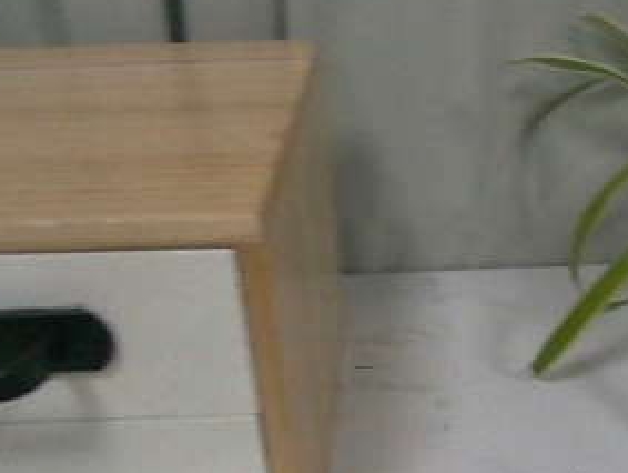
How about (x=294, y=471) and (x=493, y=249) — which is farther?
(x=493, y=249)

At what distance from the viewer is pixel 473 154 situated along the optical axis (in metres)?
0.650

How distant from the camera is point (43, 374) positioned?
34.4cm

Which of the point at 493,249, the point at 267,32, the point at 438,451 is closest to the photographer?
the point at 438,451

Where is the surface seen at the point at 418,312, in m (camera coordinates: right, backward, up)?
(0.079, -0.660, -0.057)

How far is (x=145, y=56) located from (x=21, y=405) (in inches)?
10.01

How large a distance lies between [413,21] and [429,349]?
224mm

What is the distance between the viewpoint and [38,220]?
341mm

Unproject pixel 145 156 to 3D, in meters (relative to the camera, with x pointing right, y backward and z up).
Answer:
(-0.071, -0.394, 0.033)

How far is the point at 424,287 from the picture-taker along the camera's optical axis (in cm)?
69.0

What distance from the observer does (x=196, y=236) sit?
0.335m

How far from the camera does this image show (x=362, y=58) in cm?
62.0

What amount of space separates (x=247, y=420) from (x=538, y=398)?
24.7 centimetres

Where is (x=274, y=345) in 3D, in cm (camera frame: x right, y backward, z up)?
(-1.5, -35.4, -4.4)

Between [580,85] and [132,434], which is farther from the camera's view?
[580,85]

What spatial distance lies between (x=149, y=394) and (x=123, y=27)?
307 mm

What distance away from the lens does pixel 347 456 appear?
1.706 ft

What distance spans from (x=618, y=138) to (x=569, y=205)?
0.064 meters

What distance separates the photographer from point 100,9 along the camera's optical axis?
595mm

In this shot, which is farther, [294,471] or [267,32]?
[267,32]

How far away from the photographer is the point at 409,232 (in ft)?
2.278

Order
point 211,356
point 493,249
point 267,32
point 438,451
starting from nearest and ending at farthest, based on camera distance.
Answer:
point 211,356 → point 438,451 → point 267,32 → point 493,249

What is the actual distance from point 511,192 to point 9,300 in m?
0.410
